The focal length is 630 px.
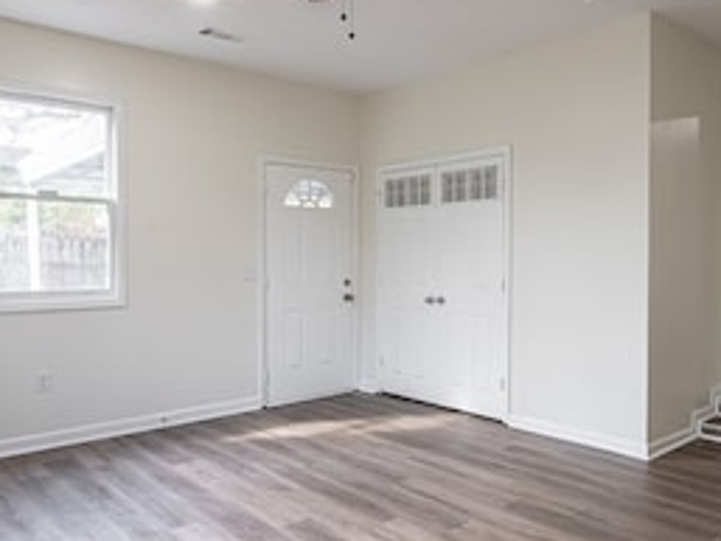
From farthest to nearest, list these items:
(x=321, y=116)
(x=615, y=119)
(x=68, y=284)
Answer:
(x=321, y=116) > (x=68, y=284) > (x=615, y=119)

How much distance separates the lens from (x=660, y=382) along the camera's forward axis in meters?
3.93

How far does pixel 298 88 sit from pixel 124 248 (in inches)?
81.8

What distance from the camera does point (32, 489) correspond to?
148 inches

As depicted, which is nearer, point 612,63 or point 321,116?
point 612,63

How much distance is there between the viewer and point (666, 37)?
3926 millimetres

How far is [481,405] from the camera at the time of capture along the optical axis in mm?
5012

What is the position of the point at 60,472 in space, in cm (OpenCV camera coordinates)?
(-177, 122, 404)

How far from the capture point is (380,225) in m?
5.98

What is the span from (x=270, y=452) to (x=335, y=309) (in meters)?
1.95

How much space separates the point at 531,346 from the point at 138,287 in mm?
2976

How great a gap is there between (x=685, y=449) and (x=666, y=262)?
4.17 feet

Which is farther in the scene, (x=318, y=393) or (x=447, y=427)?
(x=318, y=393)

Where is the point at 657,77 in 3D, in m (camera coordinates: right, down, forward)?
(1.94, -1.24, 3.85)

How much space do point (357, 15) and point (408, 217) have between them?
2047 millimetres

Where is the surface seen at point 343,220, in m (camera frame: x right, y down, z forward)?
(-0.10, -0.48, 6.08)

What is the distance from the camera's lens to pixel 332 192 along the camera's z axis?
5997 mm

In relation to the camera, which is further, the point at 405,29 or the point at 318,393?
the point at 318,393

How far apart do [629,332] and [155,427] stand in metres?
3.53

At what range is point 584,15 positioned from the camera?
3.91 m

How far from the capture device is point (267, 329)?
5.56m

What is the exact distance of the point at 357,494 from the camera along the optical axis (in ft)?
11.5

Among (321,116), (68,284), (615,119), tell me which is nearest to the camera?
(615,119)
